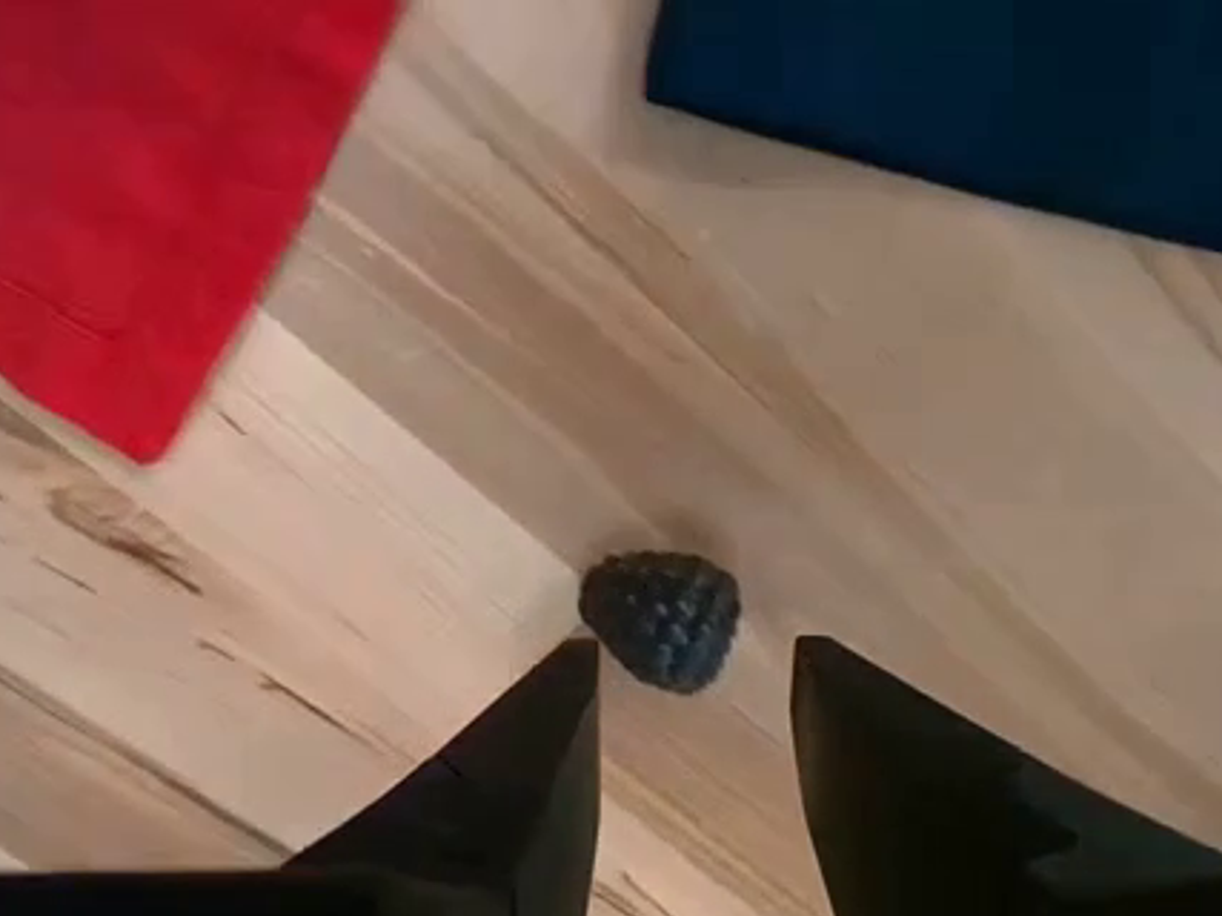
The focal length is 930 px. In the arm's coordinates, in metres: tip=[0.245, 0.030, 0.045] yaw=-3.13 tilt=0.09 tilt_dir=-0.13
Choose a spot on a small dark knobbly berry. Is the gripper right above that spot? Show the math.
Small dark knobbly berry: pixel (662, 619)
Going straight down, the gripper lands at: (710, 517)
Offset right in the picture ≈ -0.007 m
Offset up in the picture ≈ -0.011 m
Picture right, in the arm's axes = (cos(yaw), sin(yaw)) = (cos(-3.13), sin(-3.13)) = (-1.000, -0.012)
Picture up, in the arm's axes = (-sin(yaw), cos(yaw)) = (0.012, -1.000)
Move = offset right × picture right + offset up × picture up = -0.007 × (-1.000, -0.012) + (-0.011) × (0.012, -1.000) = (0.007, 0.011) m
New position = tip + move = (0.245, 0.030) + (0.007, 0.011) = (0.252, 0.041) m
Distance to move = √(0.007² + 0.011²) = 0.013 m
Lined up (within 0.02 m)? 0.013 < 0.02, so yes
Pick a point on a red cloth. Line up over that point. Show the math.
Red cloth: pixel (32, 173)
Going straight down, the gripper lands at: (710, 517)
Offset right in the picture ≈ -0.107 m
Offset up in the picture ≈ 0.056 m
Picture right, in the arm's axes = (cos(yaw), sin(yaw)) = (cos(-3.13), sin(-3.13)) = (-1.000, -0.012)
Picture up, in the arm's axes = (-sin(yaw), cos(yaw)) = (0.012, -1.000)
Move = offset right × picture right + offset up × picture up = -0.107 × (-1.000, -0.012) + 0.056 × (0.012, -1.000) = (0.108, -0.055) m
New position = tip + move = (0.245, 0.030) + (0.108, -0.055) = (0.353, -0.025) m
Distance to move = √(0.108² + (-0.055)²) = 0.121 m
Already lined up (within 0.02 m)? 0.121 ≥ 0.02, so no
